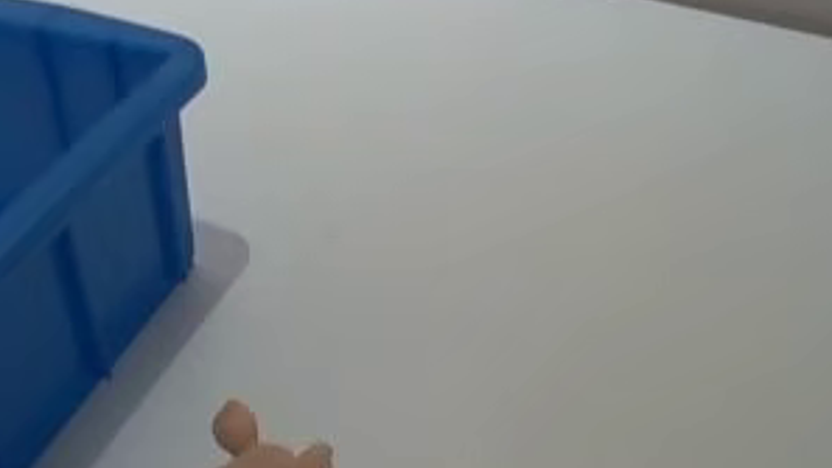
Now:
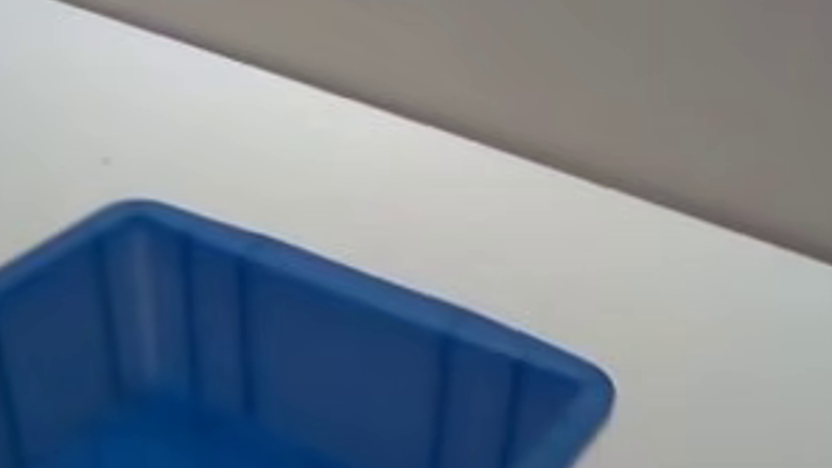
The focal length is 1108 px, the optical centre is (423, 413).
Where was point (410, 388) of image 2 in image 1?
[26, 100]
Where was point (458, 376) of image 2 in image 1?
[64, 77]
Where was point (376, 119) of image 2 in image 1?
out of view
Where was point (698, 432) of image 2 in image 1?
[358, 130]
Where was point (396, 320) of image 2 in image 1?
out of view
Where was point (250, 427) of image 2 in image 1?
out of view
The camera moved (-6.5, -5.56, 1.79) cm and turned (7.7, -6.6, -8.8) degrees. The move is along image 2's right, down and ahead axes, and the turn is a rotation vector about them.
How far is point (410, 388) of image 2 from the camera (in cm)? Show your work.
Same point in image 1: (26, 100)
Lens distortion: small
With the camera's turn undone = (26, 100) rotated by (-7.7, 6.6, 8.8) degrees = (212, 219)
Disparity in x = 212 - 410 = -198 px
Pixels from centre = 212 - 423 = -211 px
Depth = (focal length × move right - pixels from centre × move ahead) / disparity = (1108 × (-6.5) - (-211) × 1.79) / (-198) = (-7202 - (-377.69)) / (-198) = -6824.31 / (-198) = 34.5 cm
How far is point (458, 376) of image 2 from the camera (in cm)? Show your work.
Same point in image 1: (64, 77)
Lens distortion: small
With the camera's turn undone = (64, 77) rotated by (-7.7, 6.6, 8.8) degrees = (250, 203)
Disparity in x = 250 - 458 = -208 px
Pixels from centre = 250 - 423 = -173 px
Depth = (focal length × move right - pixels from centre × move ahead) / disparity = (1108 × (-6.5) - (-173) × 1.79) / (-208) = (-7202 - (-309.67)) / (-208) = -6892.33 / (-208) = 33.1 cm
